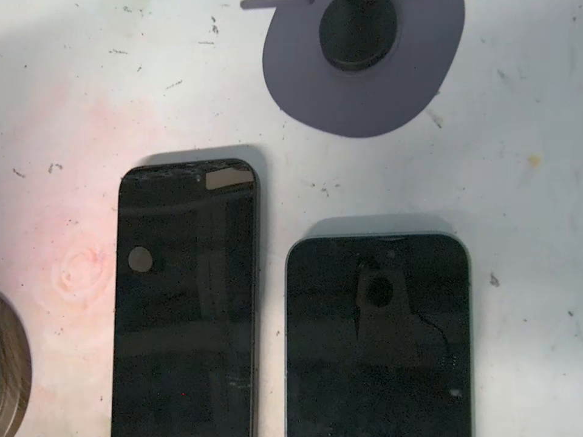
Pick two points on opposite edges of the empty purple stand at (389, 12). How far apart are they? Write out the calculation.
Physical size ~ 8.2 cm
Endpoints: (275, 12), (464, 12)
Size in pixels = 464 - 275 = 189 px
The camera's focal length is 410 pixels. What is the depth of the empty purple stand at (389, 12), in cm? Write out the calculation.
Depth = focal length * physical size / size in pixels = 410 * 8.2 / 189 = 17.8 cm
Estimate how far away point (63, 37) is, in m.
0.23
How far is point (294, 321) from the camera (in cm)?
17.7
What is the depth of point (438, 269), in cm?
16.1
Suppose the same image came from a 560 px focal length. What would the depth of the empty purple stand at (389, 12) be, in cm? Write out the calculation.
Depth = focal length * physical size / size in pixels = 560 * 8.2 / 189 = 24.3 cm
